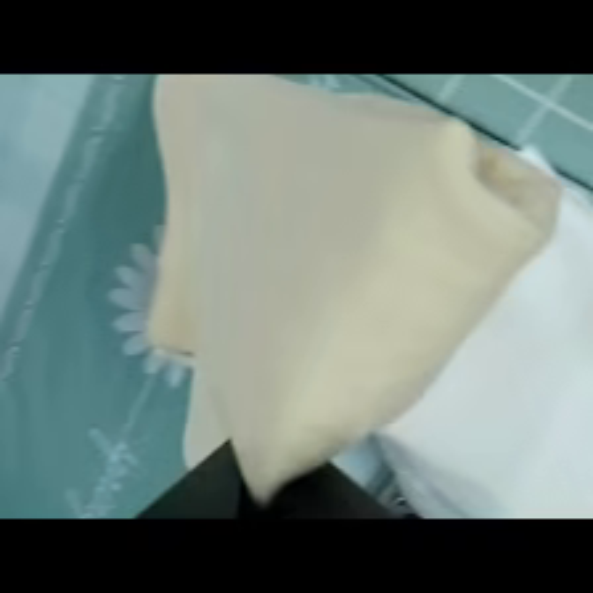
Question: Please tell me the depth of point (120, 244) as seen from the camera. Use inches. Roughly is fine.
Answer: ~17 inches

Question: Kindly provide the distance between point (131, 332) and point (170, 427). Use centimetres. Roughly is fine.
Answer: ~8 centimetres

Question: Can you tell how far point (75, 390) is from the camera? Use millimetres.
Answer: ~478 millimetres

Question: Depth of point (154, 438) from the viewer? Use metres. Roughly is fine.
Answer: ~0.47 metres

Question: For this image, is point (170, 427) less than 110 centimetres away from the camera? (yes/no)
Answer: yes

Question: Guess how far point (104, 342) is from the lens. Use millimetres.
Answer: ~460 millimetres

